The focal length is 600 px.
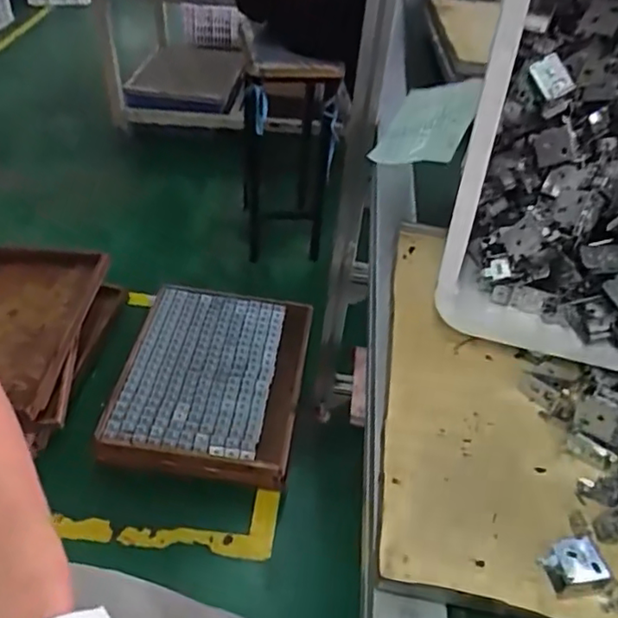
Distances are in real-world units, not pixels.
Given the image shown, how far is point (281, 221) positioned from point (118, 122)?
709mm

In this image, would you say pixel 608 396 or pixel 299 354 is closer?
pixel 608 396

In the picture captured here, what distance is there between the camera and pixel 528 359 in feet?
1.869

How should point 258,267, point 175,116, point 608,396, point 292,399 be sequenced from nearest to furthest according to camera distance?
point 608,396 < point 292,399 < point 258,267 < point 175,116

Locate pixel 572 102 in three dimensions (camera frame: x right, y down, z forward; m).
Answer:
(0.232, -0.182, 0.550)

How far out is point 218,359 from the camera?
134.3 centimetres

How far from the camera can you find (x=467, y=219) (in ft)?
1.750

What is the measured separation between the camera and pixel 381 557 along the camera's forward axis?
1.328 ft

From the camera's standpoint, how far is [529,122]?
0.574m

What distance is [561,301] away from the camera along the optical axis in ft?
1.797

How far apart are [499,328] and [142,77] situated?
88.07 inches

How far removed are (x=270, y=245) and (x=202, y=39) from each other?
1.051 metres

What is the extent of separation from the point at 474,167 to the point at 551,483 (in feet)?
0.846

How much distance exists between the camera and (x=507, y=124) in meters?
0.580

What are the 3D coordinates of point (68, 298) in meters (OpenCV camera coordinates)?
(-0.552, -0.024, 1.352)

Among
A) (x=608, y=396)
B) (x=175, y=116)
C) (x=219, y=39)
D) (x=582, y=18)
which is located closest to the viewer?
(x=608, y=396)

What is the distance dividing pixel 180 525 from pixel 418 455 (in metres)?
0.813

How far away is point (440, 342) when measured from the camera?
0.574 metres

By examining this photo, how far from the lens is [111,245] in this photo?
6.378 ft

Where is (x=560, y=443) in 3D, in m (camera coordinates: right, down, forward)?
(0.201, 0.108, 0.491)

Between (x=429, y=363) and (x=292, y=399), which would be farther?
(x=292, y=399)

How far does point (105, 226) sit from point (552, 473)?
1809 mm

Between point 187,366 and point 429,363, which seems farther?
point 187,366
